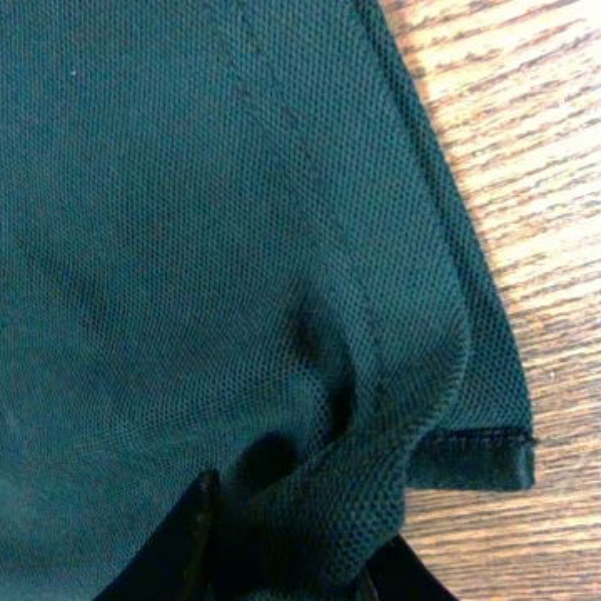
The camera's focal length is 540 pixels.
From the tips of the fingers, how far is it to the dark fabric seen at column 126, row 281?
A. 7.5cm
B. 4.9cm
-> B
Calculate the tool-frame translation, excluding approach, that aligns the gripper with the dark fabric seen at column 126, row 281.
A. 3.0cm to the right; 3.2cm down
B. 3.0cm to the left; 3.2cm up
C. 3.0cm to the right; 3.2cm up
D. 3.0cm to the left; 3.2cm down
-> B
